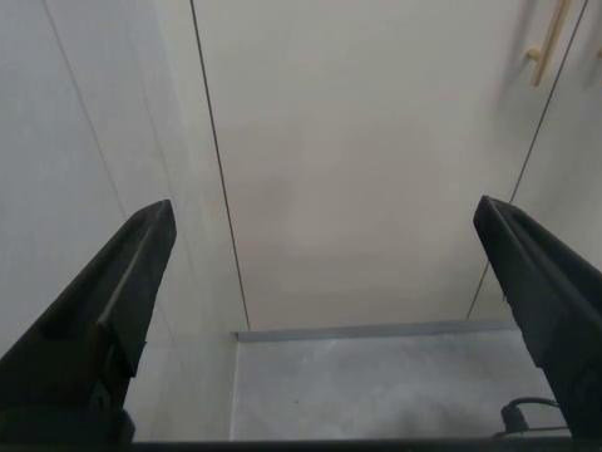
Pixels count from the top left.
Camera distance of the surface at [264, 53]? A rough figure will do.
About 17 inches.
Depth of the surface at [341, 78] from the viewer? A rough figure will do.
About 18 inches.
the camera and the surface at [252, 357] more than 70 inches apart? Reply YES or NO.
NO.
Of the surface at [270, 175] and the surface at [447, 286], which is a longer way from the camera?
The surface at [447, 286].
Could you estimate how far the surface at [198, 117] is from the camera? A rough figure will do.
About 19 inches.
